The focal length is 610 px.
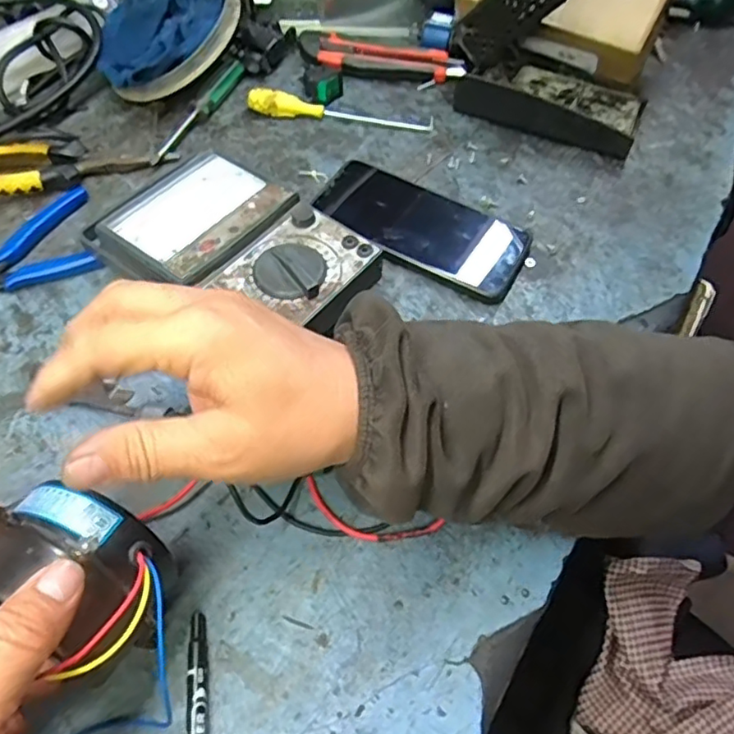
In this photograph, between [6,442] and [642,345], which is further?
[6,442]

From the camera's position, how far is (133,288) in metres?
0.279

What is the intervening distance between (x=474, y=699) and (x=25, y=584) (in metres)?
0.213

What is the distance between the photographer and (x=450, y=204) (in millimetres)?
480

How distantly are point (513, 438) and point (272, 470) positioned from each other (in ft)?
0.373

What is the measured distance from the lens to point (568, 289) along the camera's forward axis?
44.9 centimetres

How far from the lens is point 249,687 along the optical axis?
304 millimetres

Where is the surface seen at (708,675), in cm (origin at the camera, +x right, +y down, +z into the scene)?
(29.8, 26.9, 52.9)

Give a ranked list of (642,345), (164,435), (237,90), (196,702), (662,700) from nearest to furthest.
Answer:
(164,435), (196,702), (642,345), (662,700), (237,90)

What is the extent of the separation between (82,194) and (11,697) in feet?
1.275

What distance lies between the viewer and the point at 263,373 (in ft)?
0.819

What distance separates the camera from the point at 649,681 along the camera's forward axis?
0.508 m

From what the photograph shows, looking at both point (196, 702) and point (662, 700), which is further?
point (662, 700)

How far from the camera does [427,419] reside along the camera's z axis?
0.847 ft

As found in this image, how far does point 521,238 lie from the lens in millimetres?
476

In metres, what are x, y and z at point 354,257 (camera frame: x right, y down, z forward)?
(-0.008, -0.073, 0.403)

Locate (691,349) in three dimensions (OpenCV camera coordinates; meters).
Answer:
(0.177, -0.010, 0.330)

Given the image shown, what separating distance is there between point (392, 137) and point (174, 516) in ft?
1.233

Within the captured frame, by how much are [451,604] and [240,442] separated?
15.8 cm

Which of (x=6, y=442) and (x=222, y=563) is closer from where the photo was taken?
(x=222, y=563)

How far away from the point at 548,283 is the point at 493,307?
0.049m

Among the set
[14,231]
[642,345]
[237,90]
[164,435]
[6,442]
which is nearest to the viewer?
[164,435]

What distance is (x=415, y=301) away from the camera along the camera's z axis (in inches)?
17.29
